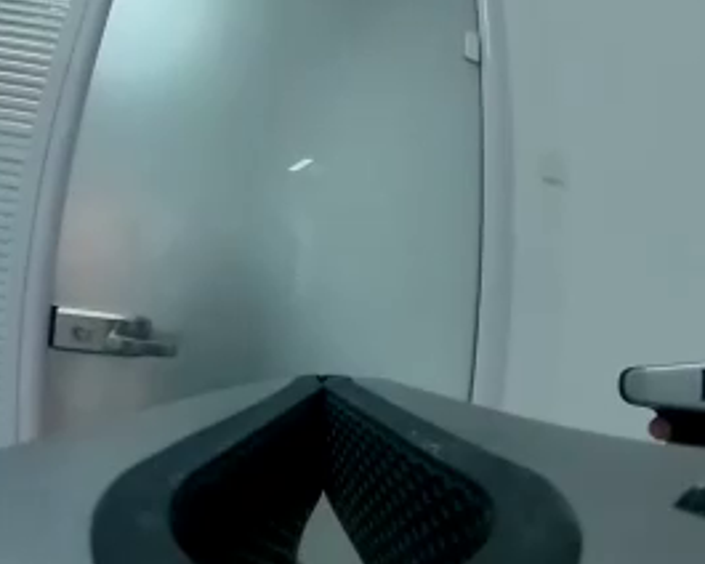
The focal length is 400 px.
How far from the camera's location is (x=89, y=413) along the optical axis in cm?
59.8

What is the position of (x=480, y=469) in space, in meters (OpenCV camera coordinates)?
(0.023, 0.035, 0.073)

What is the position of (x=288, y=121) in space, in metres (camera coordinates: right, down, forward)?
(-0.114, -0.290, 0.678)

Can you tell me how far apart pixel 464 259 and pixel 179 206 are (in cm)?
59.0

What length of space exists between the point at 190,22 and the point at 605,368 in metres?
1.114

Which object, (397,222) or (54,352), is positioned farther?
(397,222)

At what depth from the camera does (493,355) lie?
0.879 meters

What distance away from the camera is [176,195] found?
61.5cm

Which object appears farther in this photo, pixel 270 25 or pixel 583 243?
pixel 583 243

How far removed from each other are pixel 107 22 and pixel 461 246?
827 millimetres

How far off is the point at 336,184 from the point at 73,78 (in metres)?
0.498

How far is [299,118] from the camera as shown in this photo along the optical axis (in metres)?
0.685

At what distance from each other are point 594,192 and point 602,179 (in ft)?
0.119

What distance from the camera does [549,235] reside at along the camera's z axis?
92.1cm

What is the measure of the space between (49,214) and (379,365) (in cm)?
64.5

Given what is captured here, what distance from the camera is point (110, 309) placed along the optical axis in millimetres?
593

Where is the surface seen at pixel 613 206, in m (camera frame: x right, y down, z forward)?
(0.593, -0.147, 0.831)

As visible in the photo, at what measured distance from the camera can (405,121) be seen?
77.8 cm

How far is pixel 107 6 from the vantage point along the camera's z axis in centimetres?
49.8

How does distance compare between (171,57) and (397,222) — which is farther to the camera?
(397,222)

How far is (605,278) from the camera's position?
856 mm
